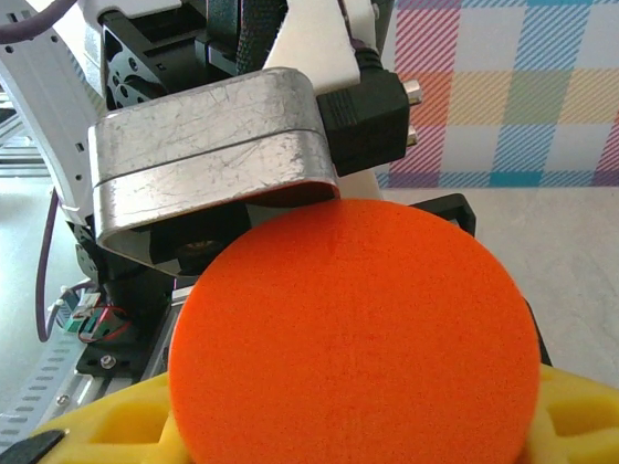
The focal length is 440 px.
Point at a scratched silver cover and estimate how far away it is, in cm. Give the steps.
Position in the image: (214, 157)
Edge pixels: (94, 199), (322, 131)
Size in pixels = √((322 - 94)² + (199 - 131)²) = 238 px
True size ≈ 3.9 cm
Distance = focal length × true size / size in pixels = 440 × 3.9 / 238 = 7.2 cm
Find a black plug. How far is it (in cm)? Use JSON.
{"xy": [373, 118], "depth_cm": 7.8}
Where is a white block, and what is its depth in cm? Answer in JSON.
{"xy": [322, 19], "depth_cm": 8.6}
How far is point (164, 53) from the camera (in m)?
0.199
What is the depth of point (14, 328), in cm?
49.3
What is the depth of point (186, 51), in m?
0.201
